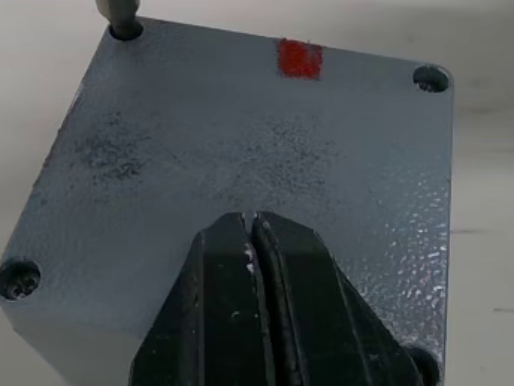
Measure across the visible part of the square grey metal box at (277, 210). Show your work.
Actual size ≈ 7.3 cm
Edge pixels: (29, 200), (448, 217)
Size in the image = √((448 − 29)² + (217 − 200)²) = 419 px
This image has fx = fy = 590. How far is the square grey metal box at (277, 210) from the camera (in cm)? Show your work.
Depth = focal length × actual size / size in the image = 590 × 7.3 / 419 = 10.3 cm
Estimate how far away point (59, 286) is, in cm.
9.4
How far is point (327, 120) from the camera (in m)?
0.11
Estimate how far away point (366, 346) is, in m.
0.07
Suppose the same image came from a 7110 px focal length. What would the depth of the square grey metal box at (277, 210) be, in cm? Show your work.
Depth = focal length × actual size / size in the image = 7110 × 7.3 / 419 = 123.9 cm
